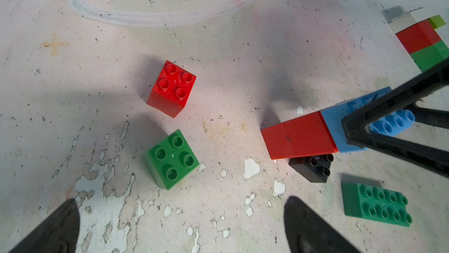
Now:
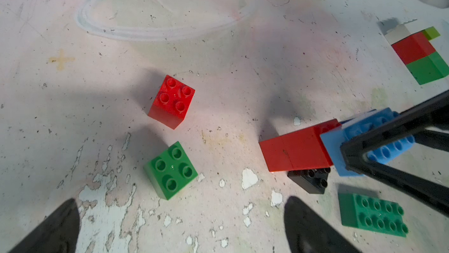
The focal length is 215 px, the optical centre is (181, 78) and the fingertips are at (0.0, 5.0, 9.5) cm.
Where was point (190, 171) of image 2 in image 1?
[191, 160]
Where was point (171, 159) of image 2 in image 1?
[171, 147]
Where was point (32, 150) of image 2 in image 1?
[25, 139]
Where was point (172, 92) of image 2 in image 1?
[172, 78]
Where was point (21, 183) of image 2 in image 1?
[14, 173]
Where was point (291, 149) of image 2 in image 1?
[294, 135]
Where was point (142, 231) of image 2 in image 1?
[141, 222]
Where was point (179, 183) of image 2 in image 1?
[179, 172]
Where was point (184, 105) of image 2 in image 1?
[184, 92]
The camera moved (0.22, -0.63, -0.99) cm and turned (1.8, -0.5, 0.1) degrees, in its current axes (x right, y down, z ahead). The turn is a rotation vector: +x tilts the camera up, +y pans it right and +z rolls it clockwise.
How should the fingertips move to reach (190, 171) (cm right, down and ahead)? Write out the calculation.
In image 1: (191, 160)
Lens distortion: small
Corrected for the turn = (191, 160) rotated by (-1.8, 0.5, -0.1) degrees = (193, 168)
Shift in x = 193 - 190 = 3 px, too small to triangulate
Estimated depth ≈ 17.9 cm
Right of the camera ≈ 0.7 cm
Down from the camera ≈ 7.2 cm
From the fingertips = (right, down, depth) - fingertips = (0.7, 7.2, 17.9) - (0.0, 5.0, 9.5) = (0.7, 2.2, 8.4) cm
Is that point where the fingertips would close? no
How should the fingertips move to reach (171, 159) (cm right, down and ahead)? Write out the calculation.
In image 1: (171, 147)
Lens distortion: small
Corrected for the turn = (171, 147) rotated by (-1.8, 0.5, -0.1) degrees = (173, 155)
Shift in y = 155 - 159 = -4 px, too small to triangulate
Estimated depth ≈ 18.1 cm
Right of the camera ≈ -0.8 cm
Down from the camera ≈ 6.4 cm
From the fingertips = (right, down, depth) - fingertips = (-0.8, 6.4, 18.1) - (0.0, 5.0, 9.5) = (-0.8, 1.4, 8.6) cm
Is that point where the fingertips would close? no
